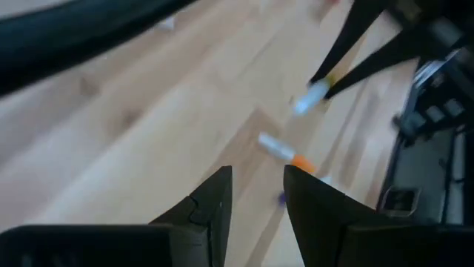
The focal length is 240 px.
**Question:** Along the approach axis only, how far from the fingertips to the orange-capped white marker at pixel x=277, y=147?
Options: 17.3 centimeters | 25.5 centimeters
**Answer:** 17.3 centimeters

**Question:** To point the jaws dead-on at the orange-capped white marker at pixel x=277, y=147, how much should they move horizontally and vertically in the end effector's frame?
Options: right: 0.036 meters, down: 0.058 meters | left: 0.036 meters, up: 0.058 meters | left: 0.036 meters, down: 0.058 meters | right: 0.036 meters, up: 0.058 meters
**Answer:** right: 0.036 meters, down: 0.058 meters

